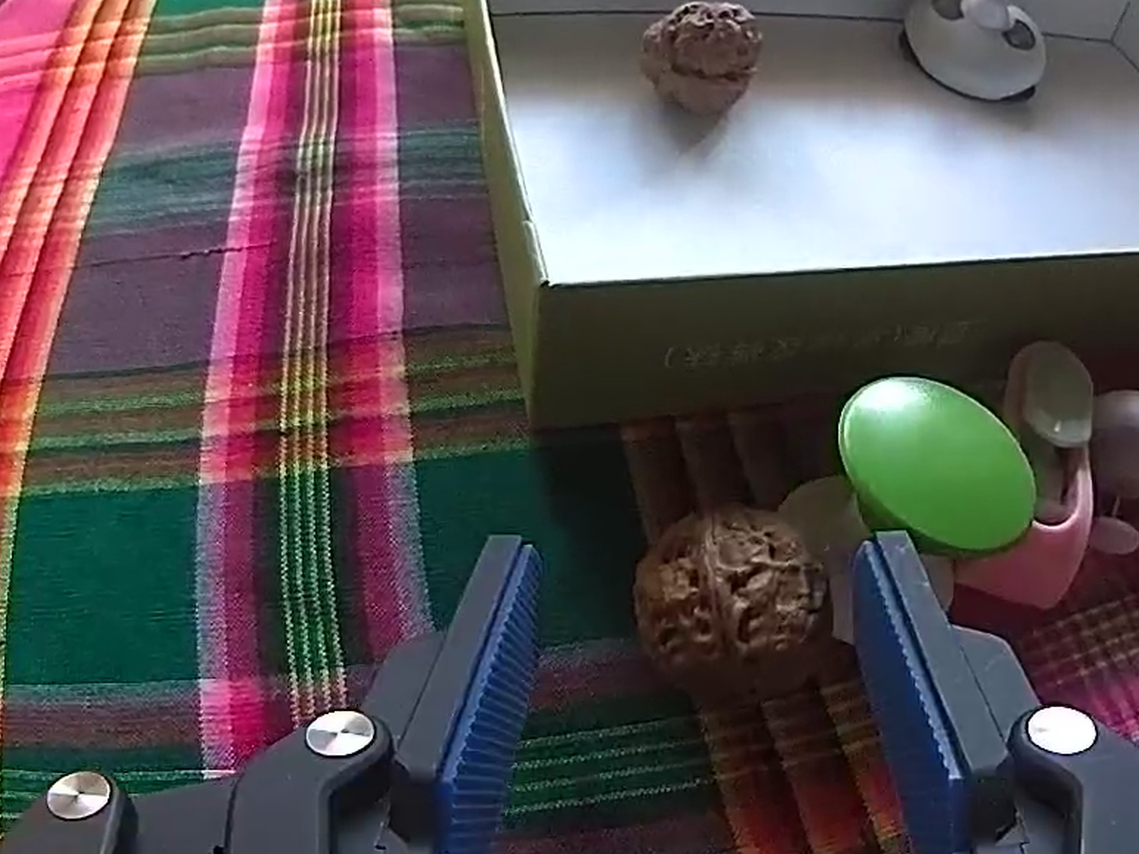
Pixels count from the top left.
Query: Would the lens need a longer focus distance for the white round gadget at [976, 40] than for the green disc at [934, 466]?
Result: yes
Query: In a mirror-image copy of this picture, where would the white round gadget be relative to the walnut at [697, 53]: left or right?
Result: left
Query: Compared with the spot now at the image centre, does the green disc slip out of the picture earlier or later when the camera turns left?
Result: earlier
Query: If a robot misplaced the green disc onto the walnut's location, which direction in the image fixes it, right or left?
Result: right
Query: A shout from the camera bounces off each object. Which of the green disc or the white round gadget sends its echo back quicker?
Result: the green disc
